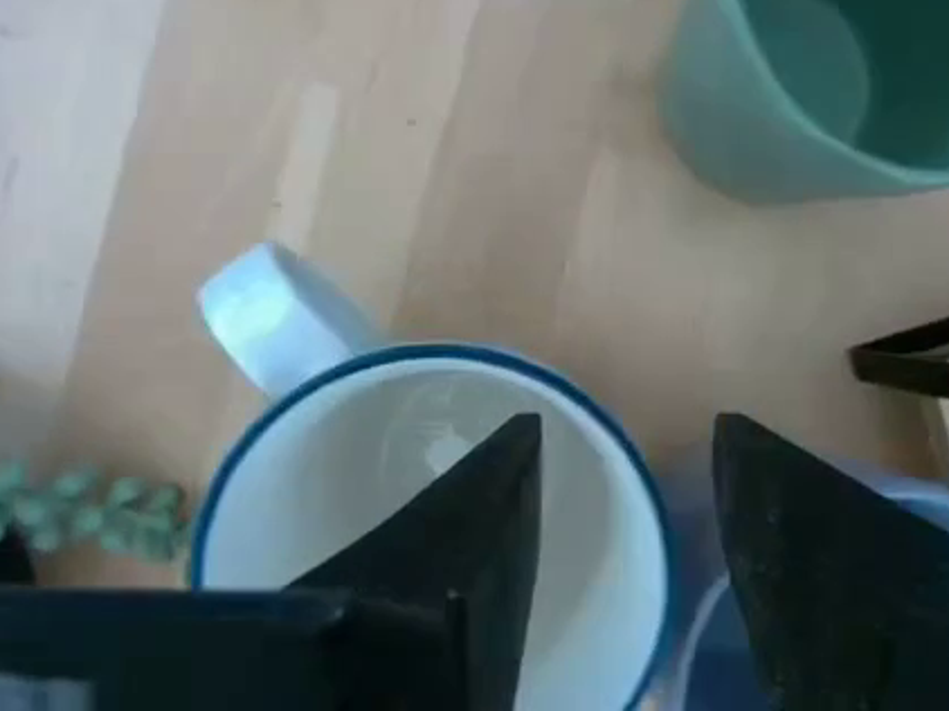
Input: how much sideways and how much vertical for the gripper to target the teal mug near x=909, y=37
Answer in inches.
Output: right 4.0 inches and up 2.3 inches
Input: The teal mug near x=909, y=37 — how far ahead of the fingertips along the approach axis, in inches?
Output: roughly 5.8 inches
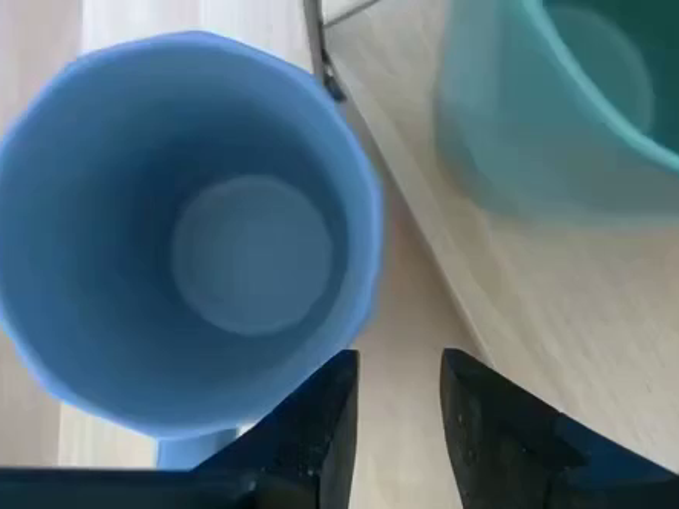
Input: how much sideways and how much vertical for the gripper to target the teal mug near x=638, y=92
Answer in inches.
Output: right 3.6 inches and up 2.3 inches
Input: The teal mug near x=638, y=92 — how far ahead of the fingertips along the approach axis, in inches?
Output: roughly 3.5 inches
